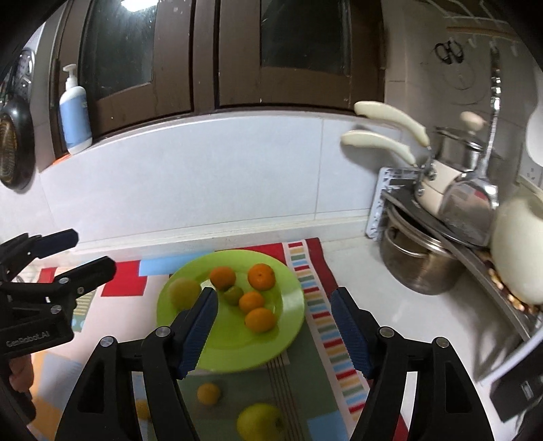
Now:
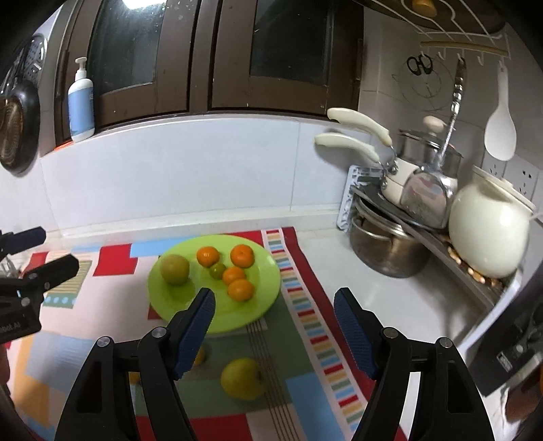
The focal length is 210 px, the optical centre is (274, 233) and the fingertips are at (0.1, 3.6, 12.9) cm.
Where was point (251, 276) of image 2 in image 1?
[272, 301]
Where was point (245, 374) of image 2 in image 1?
[263, 423]
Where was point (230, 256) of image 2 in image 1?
[247, 278]
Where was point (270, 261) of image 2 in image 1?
[293, 282]
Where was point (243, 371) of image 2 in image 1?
[261, 421]
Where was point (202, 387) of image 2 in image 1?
[217, 426]
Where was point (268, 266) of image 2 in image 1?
[291, 288]
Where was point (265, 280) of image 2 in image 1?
[287, 306]
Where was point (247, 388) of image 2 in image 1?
[266, 436]
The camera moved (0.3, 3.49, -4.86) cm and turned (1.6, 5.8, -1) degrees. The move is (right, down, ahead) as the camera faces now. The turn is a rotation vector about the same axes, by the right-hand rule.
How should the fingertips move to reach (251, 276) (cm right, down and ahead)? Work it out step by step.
Same point in image 1: (272, 301)
Lens distortion: small
Without the rotation = (272, 301) rotated by (-1.6, -5.8, 1) degrees = (249, 308)
Shift in y = 308 - 276 = 32 px
Pixels from centre = 308 - 233 = 75 px
Depth = (focal length * move down - pixels from centre * move ahead) / shift = (210 * 3.49 - 75 * (-4.86)) / 32 = (732.9 - (-364.5)) / 32 = 1097.4 / 32 = 34.3 cm
Right of the camera ~ -3.8 cm
Down from the camera ~ 7.2 cm
From the fingertips = (right, down, depth) - fingertips = (-3.8, 7.2, 34.3) - (0.1, 3.6, 12.9) = (-3.9, 3.6, 21.4) cm
Between the fingers? no
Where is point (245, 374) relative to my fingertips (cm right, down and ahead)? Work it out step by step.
Same point in image 1: (263, 423)
Lens distortion: too large to triangulate
Depth by eye ~ 17.0 cm
Right of the camera ~ -2.9 cm
Down from the camera ~ 13.9 cm
From the fingertips = (right, down, depth) - fingertips = (-2.9, 13.9, 17.0) - (0.1, 3.6, 12.9) = (-3.0, 10.3, 4.1) cm
Between the fingers? no
